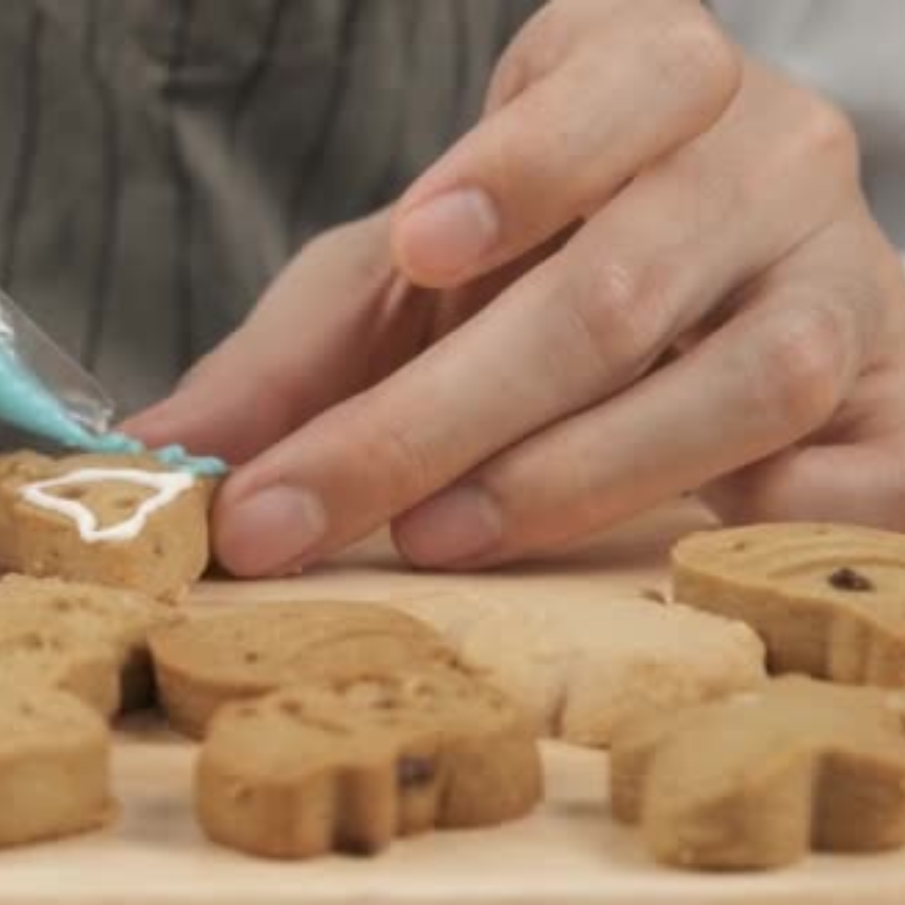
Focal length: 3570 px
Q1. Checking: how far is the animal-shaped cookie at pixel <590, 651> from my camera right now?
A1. Measured from the camera, the animal-shaped cookie at pixel <590, 651> is 43.1 cm away.

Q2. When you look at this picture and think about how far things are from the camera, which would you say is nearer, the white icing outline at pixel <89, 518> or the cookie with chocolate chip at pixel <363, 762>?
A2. Of the white icing outline at pixel <89, 518> and the cookie with chocolate chip at pixel <363, 762>, the camera is closer to the cookie with chocolate chip.

